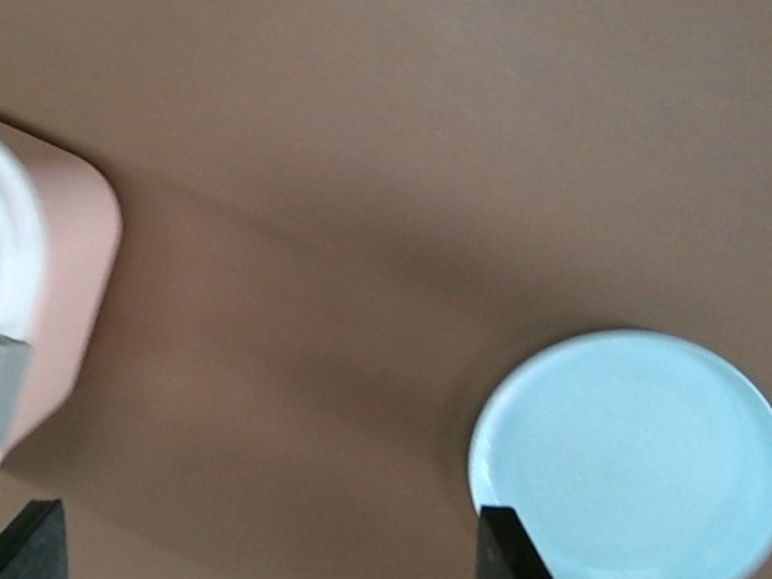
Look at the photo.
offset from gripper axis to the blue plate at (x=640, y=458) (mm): right by 210; down by 91
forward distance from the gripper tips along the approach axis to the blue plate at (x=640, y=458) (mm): 260
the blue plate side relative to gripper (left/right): right
